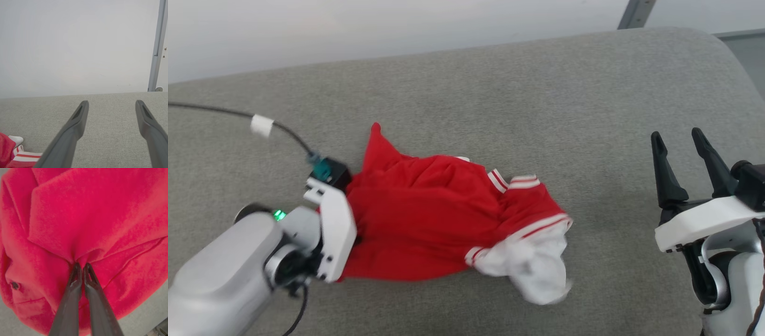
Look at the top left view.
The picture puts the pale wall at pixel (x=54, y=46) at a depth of 55.1 centimetres.
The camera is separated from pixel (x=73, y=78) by 60.9 centimetres.
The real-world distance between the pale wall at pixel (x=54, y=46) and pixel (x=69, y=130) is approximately 52.2 centimetres.
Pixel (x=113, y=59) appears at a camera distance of 53.1 centimetres.
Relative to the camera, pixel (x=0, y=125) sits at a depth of 38.1 centimetres.
